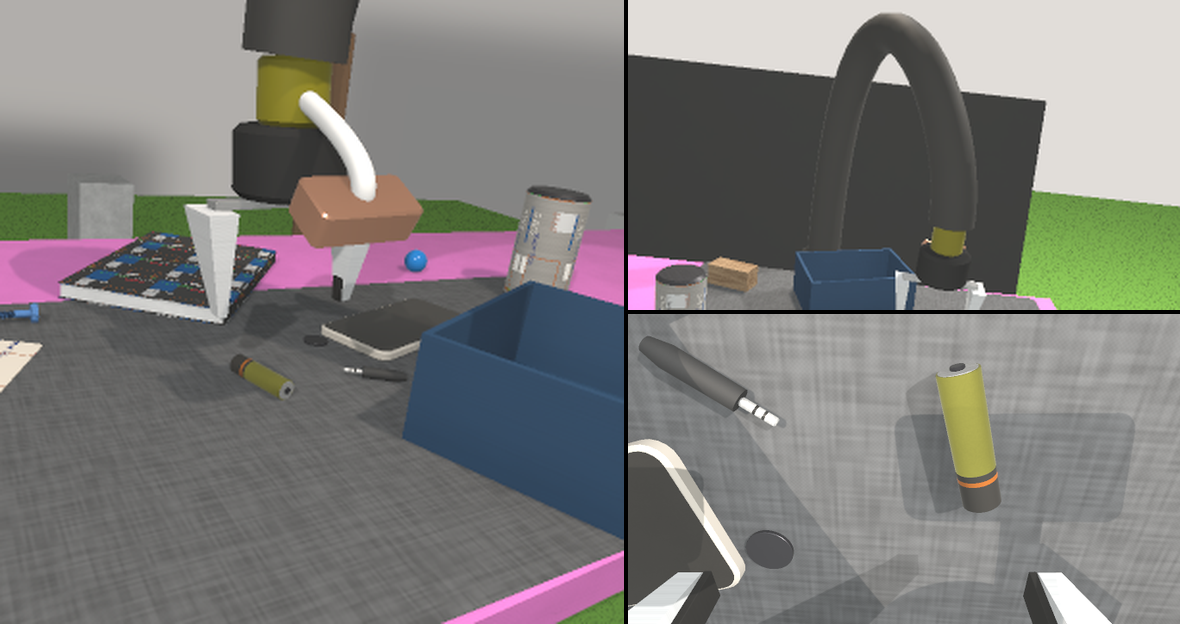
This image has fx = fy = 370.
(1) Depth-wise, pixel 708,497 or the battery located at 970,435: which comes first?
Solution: In this photo, of pixel 708,497 and the battery located at 970,435, the one closer to the camera is the battery located at 970,435.
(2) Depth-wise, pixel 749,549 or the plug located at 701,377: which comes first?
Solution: In this photo, of pixel 749,549 and the plug located at 701,377, the one closer to the camera is the plug located at 701,377.
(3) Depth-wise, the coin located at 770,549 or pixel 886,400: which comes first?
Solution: In this photo, of the coin located at 770,549 and pixel 886,400, the one closer to the camera is pixel 886,400.
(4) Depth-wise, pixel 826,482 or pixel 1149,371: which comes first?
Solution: In this photo, of pixel 826,482 and pixel 1149,371, the one closer to the camera is pixel 1149,371.
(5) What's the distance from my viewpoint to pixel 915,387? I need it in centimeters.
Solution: The distance between the lens and pixel 915,387 is 12.4 centimetres.
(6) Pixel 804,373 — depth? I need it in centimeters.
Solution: Relative to the camera, pixel 804,373 sits at a depth of 12.4 centimetres.
